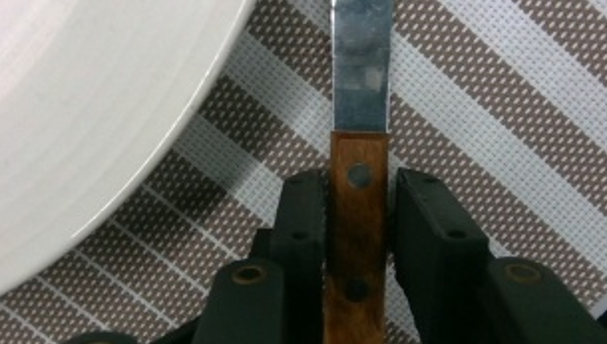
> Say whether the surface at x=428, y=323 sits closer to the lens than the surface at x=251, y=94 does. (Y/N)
Y
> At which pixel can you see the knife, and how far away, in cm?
x=361, y=136, 9 centimetres
